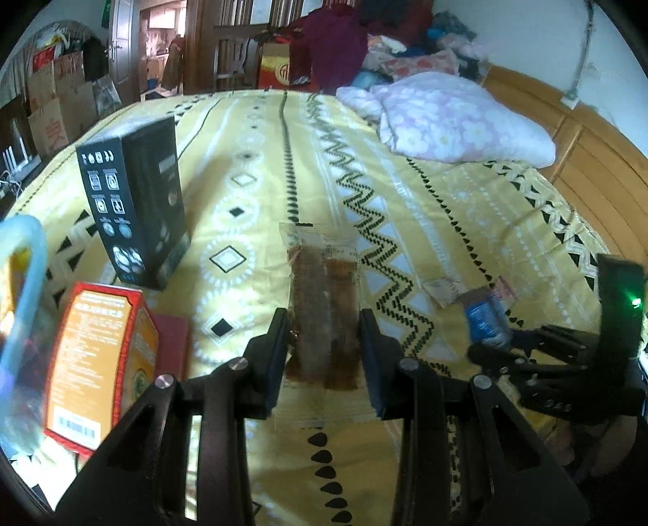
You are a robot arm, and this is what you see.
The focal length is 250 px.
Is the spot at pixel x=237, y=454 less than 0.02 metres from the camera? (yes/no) No
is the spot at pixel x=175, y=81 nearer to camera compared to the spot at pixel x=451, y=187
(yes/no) No
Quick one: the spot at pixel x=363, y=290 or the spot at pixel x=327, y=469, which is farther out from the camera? The spot at pixel x=363, y=290
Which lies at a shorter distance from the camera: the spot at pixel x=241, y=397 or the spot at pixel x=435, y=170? The spot at pixel x=241, y=397
